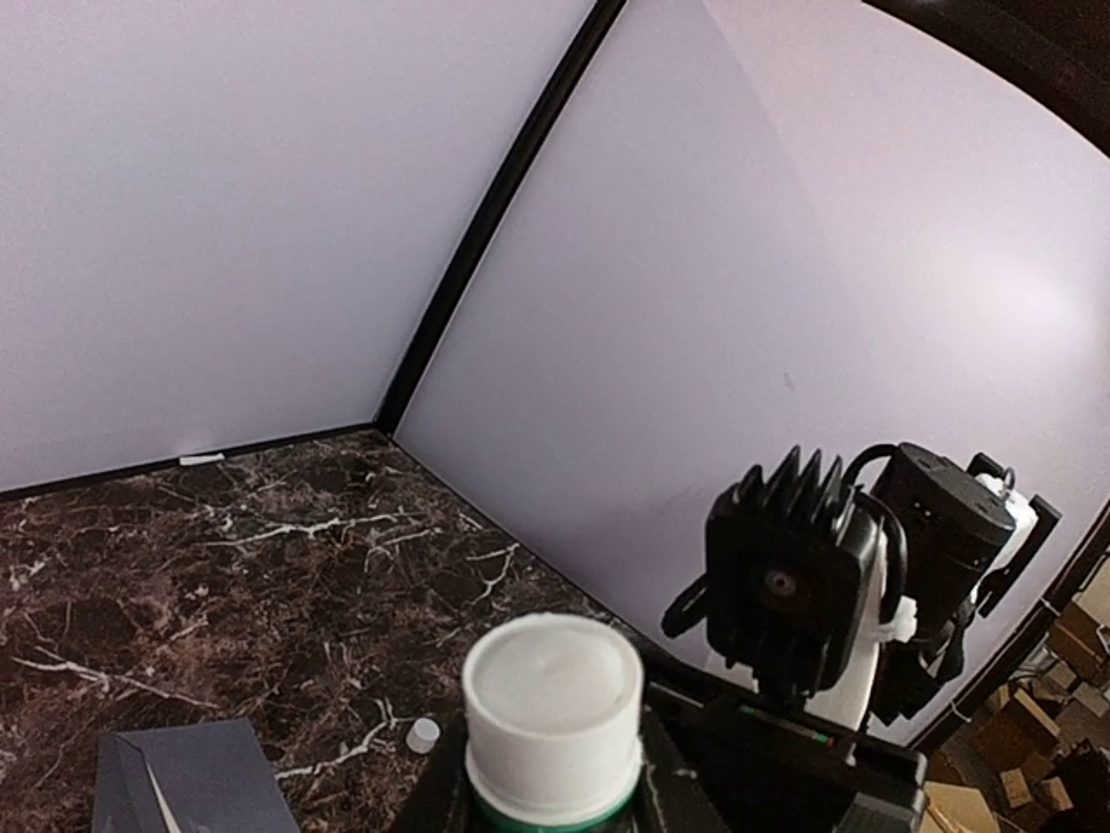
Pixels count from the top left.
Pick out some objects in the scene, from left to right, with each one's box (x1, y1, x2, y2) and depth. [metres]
- gray box: [92, 718, 298, 833]; 0.322 m
- white bottle cap: [463, 614, 643, 826]; 0.061 m

